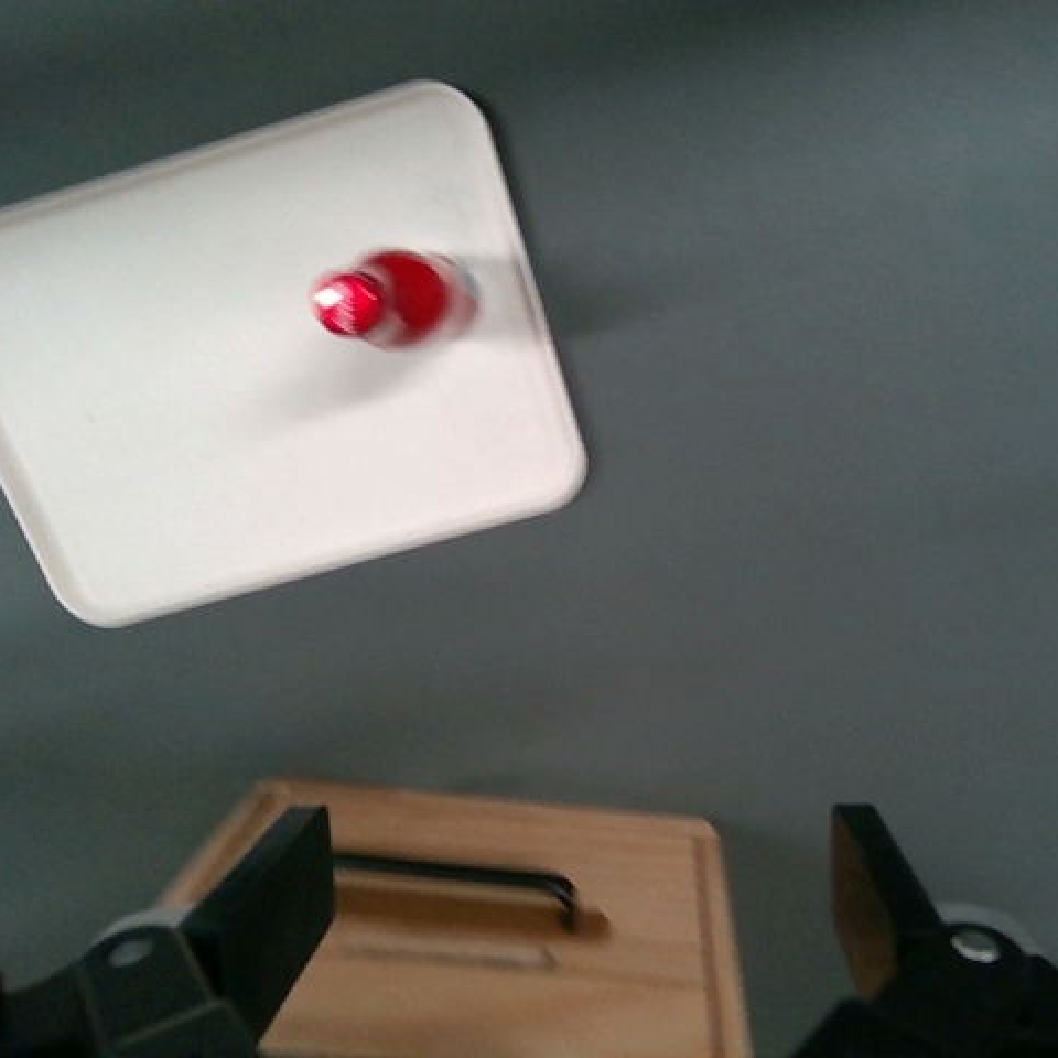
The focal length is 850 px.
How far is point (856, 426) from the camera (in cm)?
55.9
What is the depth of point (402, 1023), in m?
0.434
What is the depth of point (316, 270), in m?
0.528
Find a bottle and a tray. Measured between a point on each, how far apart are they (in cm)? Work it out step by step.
Bottle: at (402, 298), depth ≈ 38.2 cm
Tray: at (190, 446), depth ≈ 55.9 cm
Offset across the image ≈ 19.3 cm
Depth offset = 55.9 - 38.2 = 17.7 cm
Straight-line distance = sqrt(offset across the image^2 + depth offset^2) = sqrt(19.3^2 + 17.7^2) = 26.2 cm
